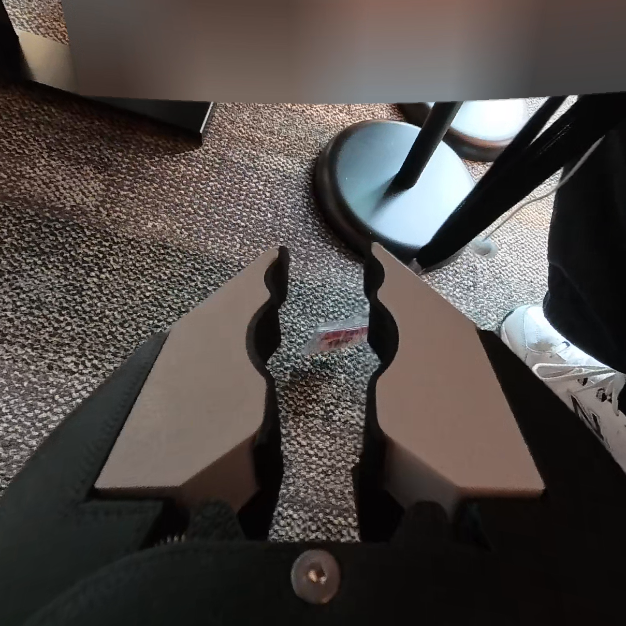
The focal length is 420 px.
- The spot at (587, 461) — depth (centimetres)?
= 6.7
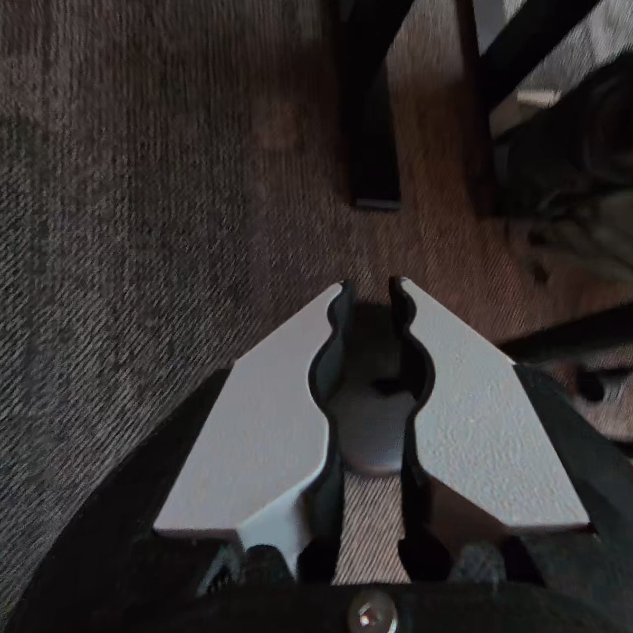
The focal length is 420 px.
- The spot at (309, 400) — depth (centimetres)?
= 8.8
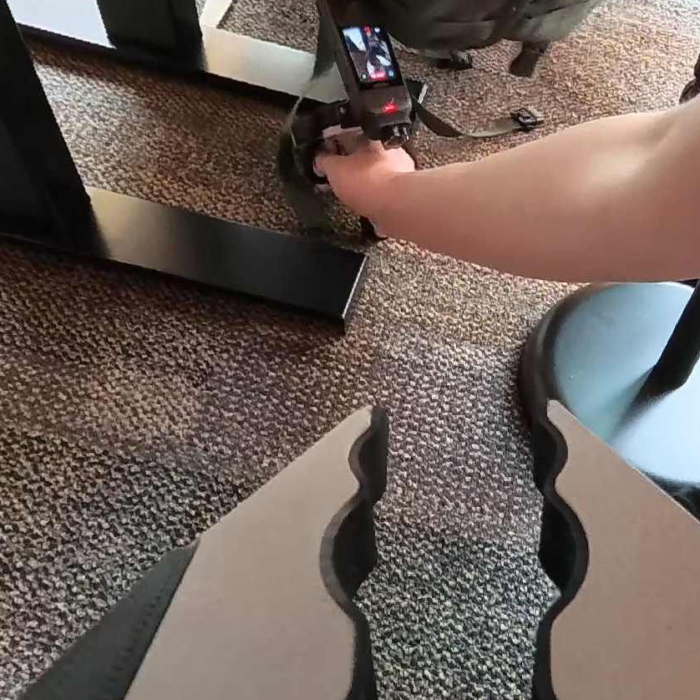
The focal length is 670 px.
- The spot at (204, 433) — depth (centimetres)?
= 54.3
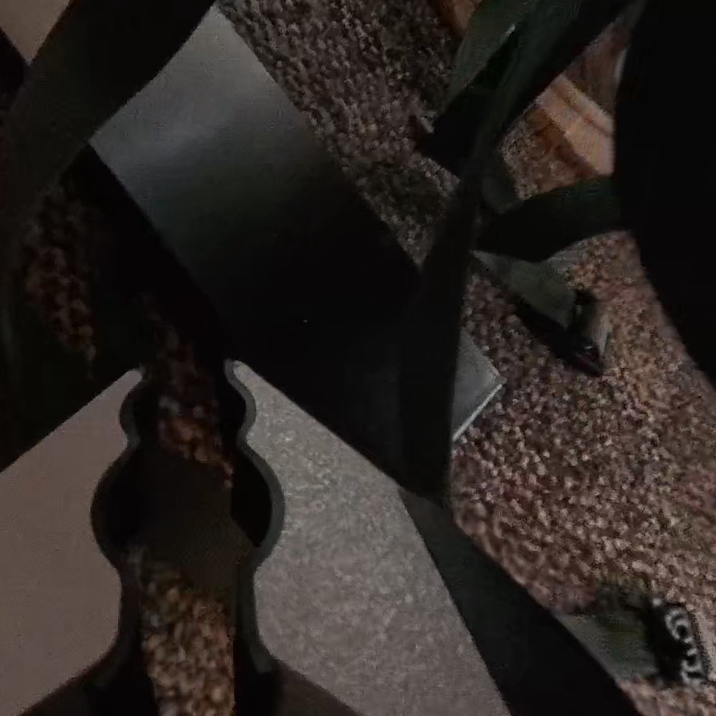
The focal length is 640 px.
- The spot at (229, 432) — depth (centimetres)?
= 12.8
